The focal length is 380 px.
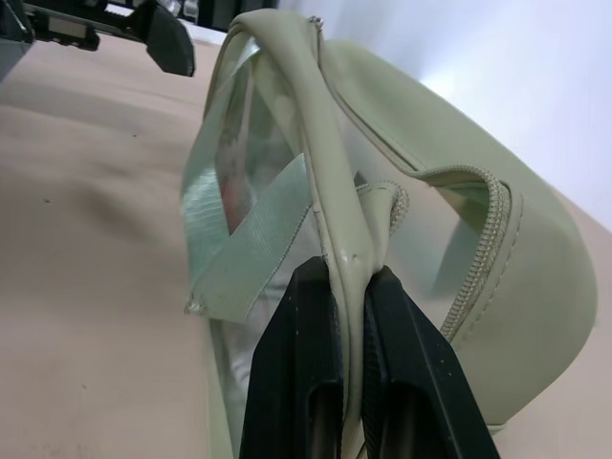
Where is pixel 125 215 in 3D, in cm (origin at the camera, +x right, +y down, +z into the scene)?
(-12.8, -1.0, 27.5)

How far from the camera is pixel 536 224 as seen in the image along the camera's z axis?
0.092 meters

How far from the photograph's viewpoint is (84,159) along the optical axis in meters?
0.313

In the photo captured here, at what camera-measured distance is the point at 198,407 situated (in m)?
0.183

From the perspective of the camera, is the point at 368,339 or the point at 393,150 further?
the point at 393,150

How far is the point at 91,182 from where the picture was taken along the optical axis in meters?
0.293

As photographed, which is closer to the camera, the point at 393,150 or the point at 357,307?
the point at 357,307

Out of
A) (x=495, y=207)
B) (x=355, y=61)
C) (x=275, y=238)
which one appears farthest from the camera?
(x=355, y=61)

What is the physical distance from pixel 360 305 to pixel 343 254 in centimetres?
1.1

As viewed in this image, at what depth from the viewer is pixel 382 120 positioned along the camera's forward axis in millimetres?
141

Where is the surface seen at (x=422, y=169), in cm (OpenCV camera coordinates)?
(3.7, -1.8, 11.4)

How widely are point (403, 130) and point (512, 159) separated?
3.8cm

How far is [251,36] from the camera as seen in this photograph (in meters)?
0.169

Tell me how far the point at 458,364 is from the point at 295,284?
3.2cm

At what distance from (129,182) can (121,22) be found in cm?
12.3

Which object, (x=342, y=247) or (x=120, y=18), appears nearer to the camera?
(x=342, y=247)

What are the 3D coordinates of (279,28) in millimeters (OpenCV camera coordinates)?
(-8, -79, 147)

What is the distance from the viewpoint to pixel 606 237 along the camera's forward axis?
54.3cm

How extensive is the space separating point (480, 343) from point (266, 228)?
0.069 m

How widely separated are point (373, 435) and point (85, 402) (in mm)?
157

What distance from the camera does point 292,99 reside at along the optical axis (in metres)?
0.132

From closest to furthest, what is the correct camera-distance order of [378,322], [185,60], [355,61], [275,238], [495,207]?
[378,322] < [495,207] < [275,238] < [355,61] < [185,60]

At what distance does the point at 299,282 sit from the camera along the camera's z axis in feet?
0.246
